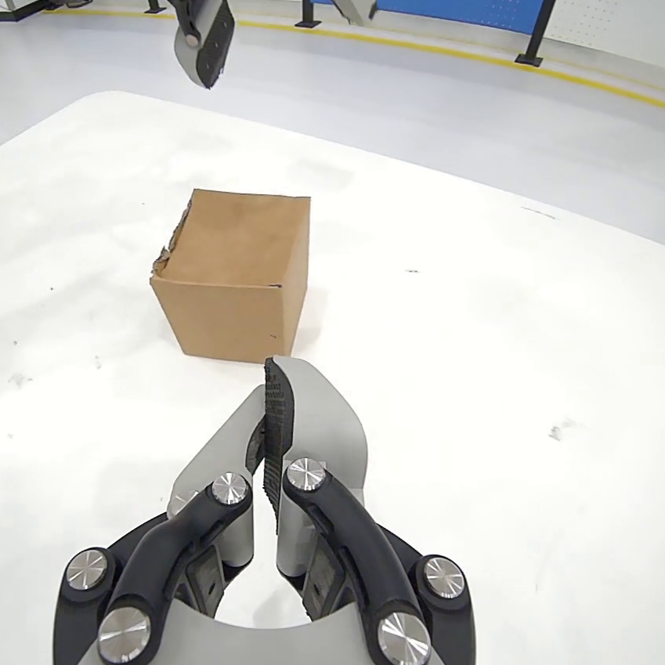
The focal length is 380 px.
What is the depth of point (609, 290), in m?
0.289
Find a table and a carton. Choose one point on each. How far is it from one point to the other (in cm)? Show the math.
Table: pixel (505, 368), depth ≈ 26.2 cm
Carton: pixel (234, 288), depth ≈ 21.7 cm
Gap across the image ≈ 19.3 cm
Depth gap = 26.2 - 21.7 = 4.5 cm
Total distance = √(gap across the image² + depth gap²) = √(19.3² + 4.5²) = 19.8 cm
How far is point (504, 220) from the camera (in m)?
0.339
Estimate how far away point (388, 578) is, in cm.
6.4
